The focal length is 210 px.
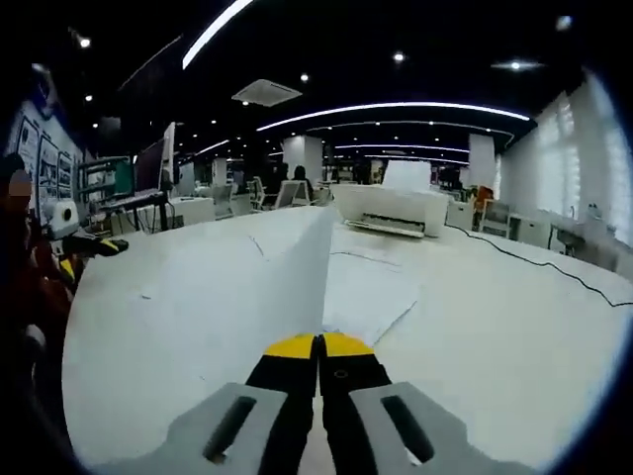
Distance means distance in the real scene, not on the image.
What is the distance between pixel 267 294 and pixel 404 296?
202mm

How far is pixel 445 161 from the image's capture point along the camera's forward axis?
4933mm

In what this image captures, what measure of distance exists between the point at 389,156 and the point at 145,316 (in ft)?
19.630

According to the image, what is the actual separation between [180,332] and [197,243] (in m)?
0.377

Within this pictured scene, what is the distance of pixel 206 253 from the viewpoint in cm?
44.0

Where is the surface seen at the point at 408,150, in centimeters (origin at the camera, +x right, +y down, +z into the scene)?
(258.1, -252.6, 506.8)

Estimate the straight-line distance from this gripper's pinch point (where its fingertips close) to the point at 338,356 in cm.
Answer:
4.8

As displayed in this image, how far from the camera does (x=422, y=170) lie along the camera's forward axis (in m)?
0.843

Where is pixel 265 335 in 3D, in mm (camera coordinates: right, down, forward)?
(-56, 104, 205)

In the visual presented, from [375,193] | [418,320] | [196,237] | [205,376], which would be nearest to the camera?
[205,376]

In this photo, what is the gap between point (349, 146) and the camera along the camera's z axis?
5.261 metres

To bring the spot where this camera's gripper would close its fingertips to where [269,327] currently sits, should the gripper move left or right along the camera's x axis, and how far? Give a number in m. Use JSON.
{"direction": "left", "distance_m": 0.066}

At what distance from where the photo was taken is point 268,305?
264 mm

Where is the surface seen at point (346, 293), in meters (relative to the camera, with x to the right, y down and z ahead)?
(0.043, 0.078, 0.298)

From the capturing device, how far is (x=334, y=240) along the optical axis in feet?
1.826

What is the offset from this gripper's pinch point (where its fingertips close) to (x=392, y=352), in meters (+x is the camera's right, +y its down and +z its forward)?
(0.065, 0.058, 0.051)

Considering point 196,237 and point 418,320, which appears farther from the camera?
point 196,237

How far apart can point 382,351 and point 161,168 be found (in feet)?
3.133

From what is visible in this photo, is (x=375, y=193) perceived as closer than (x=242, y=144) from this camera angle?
Yes

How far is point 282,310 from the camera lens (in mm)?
254

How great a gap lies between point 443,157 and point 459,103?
264.4 centimetres

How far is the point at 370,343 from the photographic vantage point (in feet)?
0.641

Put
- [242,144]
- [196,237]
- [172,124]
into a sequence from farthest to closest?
[242,144] → [172,124] → [196,237]

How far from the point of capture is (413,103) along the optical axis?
9.852 feet

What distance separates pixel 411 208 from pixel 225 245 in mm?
586

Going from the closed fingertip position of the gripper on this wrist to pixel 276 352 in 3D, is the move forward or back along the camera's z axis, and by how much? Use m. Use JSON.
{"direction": "back", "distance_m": 0.043}
